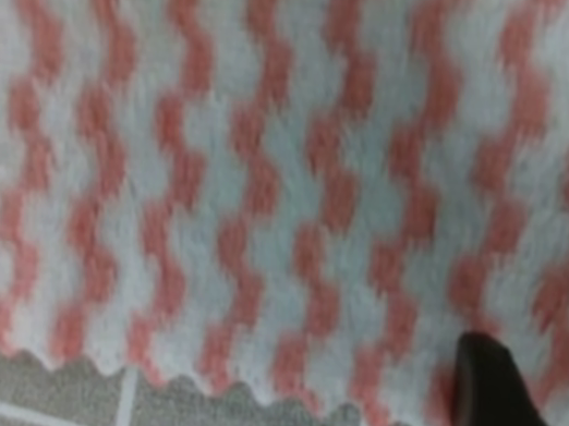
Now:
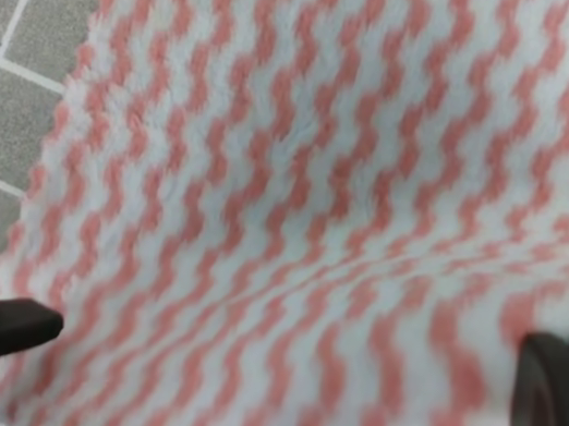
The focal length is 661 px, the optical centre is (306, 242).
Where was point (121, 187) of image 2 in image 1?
out of view
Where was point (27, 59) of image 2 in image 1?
out of view
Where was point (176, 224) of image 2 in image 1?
out of view
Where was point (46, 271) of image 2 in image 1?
out of view
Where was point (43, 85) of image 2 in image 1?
out of view
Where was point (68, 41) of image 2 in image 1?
out of view
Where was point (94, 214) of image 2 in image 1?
out of view
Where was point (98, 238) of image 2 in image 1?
out of view
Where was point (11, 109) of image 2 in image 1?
out of view
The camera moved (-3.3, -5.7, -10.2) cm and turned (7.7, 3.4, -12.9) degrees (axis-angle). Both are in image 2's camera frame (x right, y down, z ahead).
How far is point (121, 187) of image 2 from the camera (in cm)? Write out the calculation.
In image 1: out of view, so can't triangulate
Estimated depth ≈ 18.5 cm
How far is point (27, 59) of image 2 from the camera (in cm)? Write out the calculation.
In image 1: out of view, so can't triangulate
Estimated depth ≈ 22.7 cm
